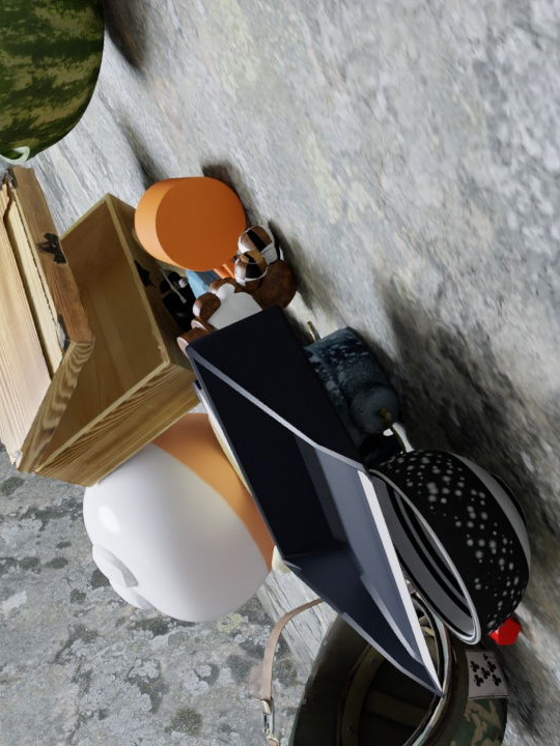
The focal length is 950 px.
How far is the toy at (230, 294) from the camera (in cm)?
74.8
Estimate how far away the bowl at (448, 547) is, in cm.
58.0
